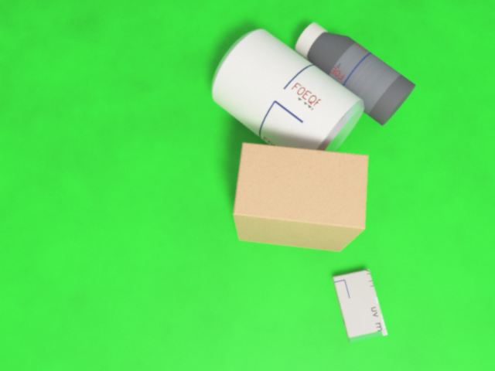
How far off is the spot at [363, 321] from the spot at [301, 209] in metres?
0.123
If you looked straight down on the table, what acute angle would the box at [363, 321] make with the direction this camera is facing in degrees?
7
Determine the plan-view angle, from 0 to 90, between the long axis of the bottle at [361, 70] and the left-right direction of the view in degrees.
42
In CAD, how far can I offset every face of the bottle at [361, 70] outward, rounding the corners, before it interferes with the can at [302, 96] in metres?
0.010
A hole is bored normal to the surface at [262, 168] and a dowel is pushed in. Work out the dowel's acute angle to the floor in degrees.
90
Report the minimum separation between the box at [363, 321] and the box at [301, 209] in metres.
0.020
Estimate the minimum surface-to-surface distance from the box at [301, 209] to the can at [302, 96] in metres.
0.005
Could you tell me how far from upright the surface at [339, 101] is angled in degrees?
73
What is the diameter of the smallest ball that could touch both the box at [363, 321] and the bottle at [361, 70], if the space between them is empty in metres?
0.125
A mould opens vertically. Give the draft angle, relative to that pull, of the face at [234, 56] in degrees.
73
